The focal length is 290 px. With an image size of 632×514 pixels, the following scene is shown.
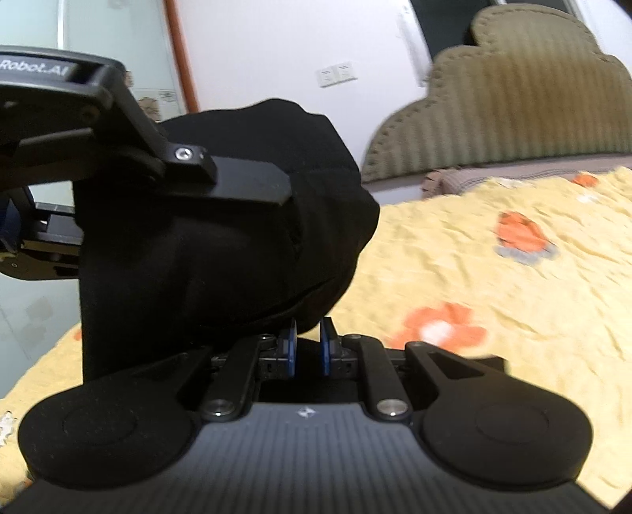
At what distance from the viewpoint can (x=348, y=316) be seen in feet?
1.144

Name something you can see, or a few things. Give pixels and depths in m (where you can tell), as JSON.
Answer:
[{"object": "headboard", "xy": [514, 99], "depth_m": 0.970}, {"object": "black pants", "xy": [237, 237]}]

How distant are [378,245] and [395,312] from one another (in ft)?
0.668

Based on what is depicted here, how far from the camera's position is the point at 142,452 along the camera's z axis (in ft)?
0.127

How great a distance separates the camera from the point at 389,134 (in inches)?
45.80

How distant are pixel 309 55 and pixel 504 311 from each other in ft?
4.416

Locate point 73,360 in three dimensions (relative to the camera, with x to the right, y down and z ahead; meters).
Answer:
(-0.423, 0.186, 0.373)

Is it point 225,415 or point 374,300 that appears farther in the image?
point 374,300

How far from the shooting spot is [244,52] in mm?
1203

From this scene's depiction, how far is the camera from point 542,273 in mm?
293

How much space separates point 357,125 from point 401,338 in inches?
45.38

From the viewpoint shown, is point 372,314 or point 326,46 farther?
point 326,46

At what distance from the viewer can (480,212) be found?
53.3cm

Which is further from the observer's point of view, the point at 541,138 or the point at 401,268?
the point at 541,138

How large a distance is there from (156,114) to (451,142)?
1.403 metres

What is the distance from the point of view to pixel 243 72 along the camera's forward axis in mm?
1240

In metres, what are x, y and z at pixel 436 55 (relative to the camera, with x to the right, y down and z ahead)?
(0.589, -0.944, 1.052)

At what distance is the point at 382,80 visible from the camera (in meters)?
1.123
